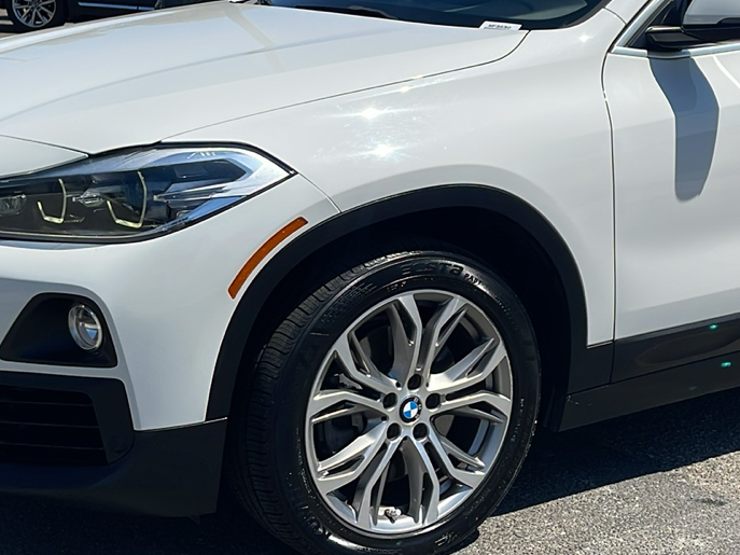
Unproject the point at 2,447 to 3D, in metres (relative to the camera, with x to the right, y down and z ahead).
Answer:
(-0.77, 0.36, 3.24)

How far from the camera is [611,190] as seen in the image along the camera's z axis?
3.57 meters

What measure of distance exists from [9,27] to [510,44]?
17.3 metres

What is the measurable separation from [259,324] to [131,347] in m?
0.30

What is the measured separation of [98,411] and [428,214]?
863 mm

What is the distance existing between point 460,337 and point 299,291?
1.50 ft

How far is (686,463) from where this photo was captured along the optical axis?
4.20 m

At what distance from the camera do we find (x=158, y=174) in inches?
123

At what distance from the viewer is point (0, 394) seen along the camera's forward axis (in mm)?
3190

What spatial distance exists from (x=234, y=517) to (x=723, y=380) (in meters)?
1.34

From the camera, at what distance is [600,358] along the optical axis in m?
3.69

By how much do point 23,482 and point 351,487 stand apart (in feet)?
2.39

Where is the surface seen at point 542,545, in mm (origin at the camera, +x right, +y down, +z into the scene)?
(424, 657, 3668)

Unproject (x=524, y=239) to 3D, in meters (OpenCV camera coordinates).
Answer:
(0.37, -0.09, 3.52)

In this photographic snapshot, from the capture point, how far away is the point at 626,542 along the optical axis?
3.67 m

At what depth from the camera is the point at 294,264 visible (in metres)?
3.18

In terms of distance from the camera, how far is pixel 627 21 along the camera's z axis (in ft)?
12.1

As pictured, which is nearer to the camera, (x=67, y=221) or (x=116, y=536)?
(x=67, y=221)

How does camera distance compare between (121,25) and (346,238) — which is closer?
(346,238)

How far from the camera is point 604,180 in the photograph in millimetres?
3559
